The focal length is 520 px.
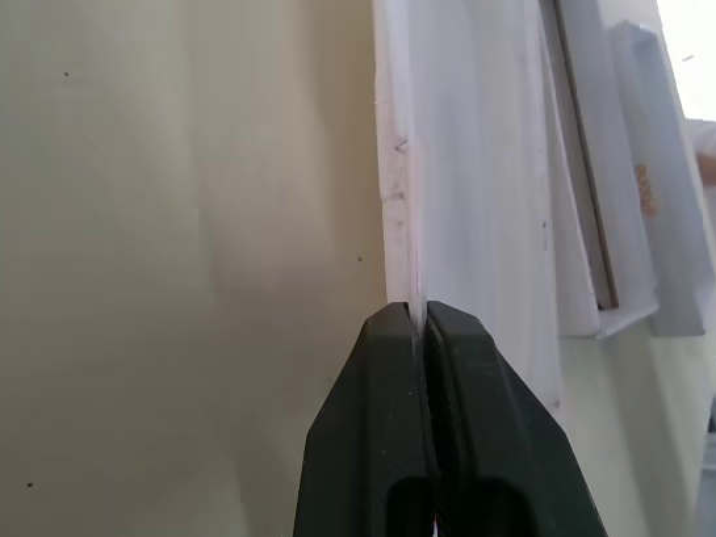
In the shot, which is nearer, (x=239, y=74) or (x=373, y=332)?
(x=373, y=332)

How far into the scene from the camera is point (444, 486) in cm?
6.4

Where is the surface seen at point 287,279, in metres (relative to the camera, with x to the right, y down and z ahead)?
(-0.015, 0.002, 0.112)

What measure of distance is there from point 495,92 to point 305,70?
7.3 cm

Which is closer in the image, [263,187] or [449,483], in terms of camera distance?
[449,483]

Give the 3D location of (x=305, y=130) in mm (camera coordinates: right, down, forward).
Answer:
(-13, -33, 126)

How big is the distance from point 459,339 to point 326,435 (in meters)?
0.025

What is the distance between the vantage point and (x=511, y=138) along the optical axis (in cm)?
17.6

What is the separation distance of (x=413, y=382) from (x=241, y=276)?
4.8 centimetres

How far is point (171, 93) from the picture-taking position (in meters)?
0.101

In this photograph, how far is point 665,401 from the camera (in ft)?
1.104

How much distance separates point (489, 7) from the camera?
173 mm

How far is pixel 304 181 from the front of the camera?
0.122m

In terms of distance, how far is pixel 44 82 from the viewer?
0.277 feet

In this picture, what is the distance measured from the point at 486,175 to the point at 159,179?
0.102 meters

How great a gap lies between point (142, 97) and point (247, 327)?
0.047 m

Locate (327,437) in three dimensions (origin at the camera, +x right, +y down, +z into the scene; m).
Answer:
(-0.004, 0.021, 0.064)

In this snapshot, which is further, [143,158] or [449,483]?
[143,158]

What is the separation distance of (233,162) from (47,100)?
34mm

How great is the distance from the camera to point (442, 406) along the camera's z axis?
70 millimetres

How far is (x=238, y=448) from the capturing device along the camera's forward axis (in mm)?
95
